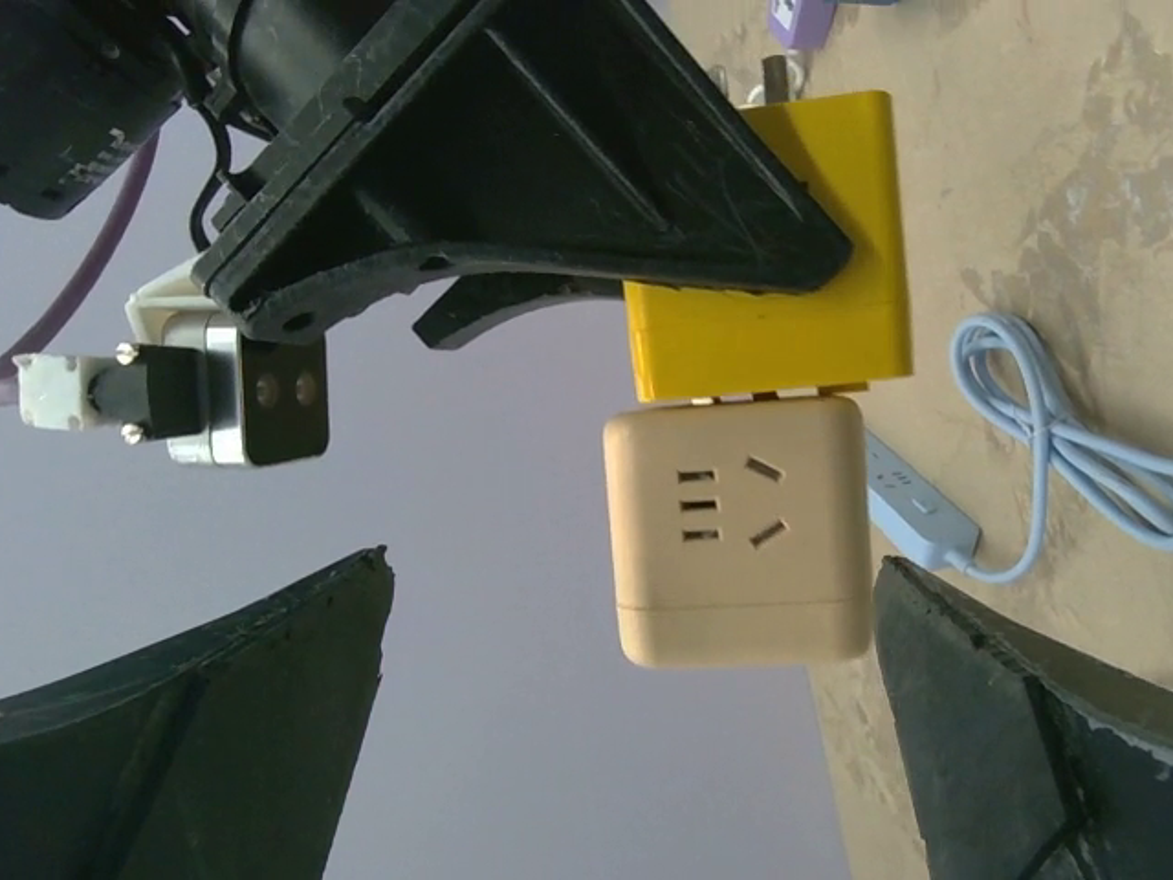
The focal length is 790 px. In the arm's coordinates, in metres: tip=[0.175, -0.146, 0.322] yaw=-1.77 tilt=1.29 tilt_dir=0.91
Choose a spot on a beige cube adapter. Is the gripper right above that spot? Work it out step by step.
Beige cube adapter: pixel (735, 475)
Spot straight below the gripper: (853, 538)
Gap right in the image ≈ -0.016 m
Gap up in the image ≈ 0.010 m
Image right, in the arm's axes = (cos(yaw), sin(yaw)) = (cos(-1.77), sin(-1.77)) = (-0.198, -0.980)
Image up, in the arm's axes = (-sin(yaw), cos(yaw)) = (0.980, -0.198)
Move = gap right × image right + gap up × image up = -0.016 × (-0.198, -0.980) + 0.010 × (0.980, -0.198) = (0.013, 0.014) m
Target = tip + move = (0.175, -0.146) + (0.013, 0.014) = (0.188, -0.132) m
Distance to move = √(0.013² + 0.014²) = 0.019 m
Lined up (within 0.02 m)? 0.019 < 0.02, so yes
